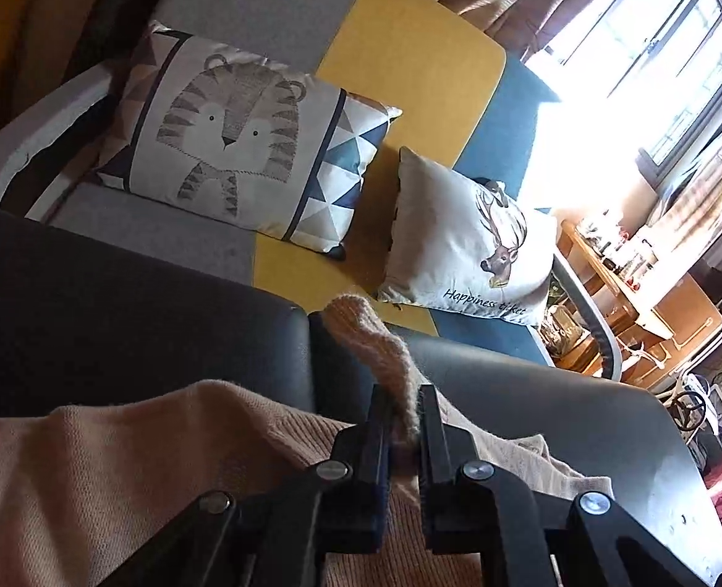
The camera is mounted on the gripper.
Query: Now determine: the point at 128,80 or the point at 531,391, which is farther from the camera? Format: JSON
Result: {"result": "point at 128,80"}
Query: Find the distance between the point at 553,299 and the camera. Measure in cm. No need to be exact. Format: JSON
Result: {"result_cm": 142}
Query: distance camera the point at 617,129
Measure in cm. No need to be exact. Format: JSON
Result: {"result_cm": 113}
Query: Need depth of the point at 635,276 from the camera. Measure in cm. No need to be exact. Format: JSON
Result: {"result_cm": 119}
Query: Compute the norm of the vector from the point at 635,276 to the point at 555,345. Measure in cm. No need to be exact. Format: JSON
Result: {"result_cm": 44}
